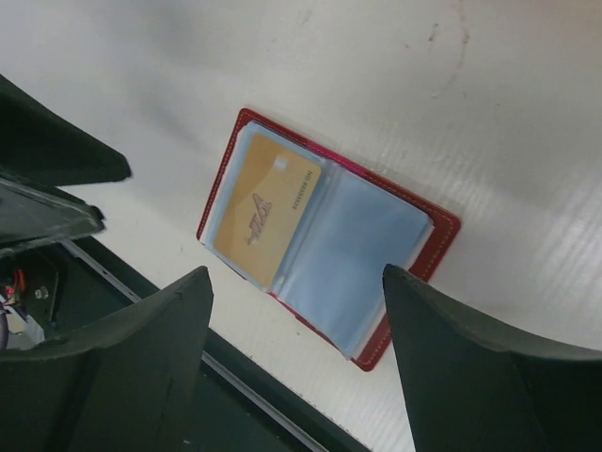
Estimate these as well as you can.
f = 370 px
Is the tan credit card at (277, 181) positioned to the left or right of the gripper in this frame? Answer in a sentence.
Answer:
Relative to the gripper, the tan credit card at (277, 181) is on the left.
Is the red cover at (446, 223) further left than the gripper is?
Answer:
Nope.
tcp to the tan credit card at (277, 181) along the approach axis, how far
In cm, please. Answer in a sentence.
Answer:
For the fingertips to be even with the tan credit card at (277, 181), the arm must advance 8.6cm.
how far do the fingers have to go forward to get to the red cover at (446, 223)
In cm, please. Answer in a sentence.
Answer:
Ignoring sideways offset, the red cover at (446, 223) is ahead of the fingertips along the gripper's pointing direction by 4.3cm.
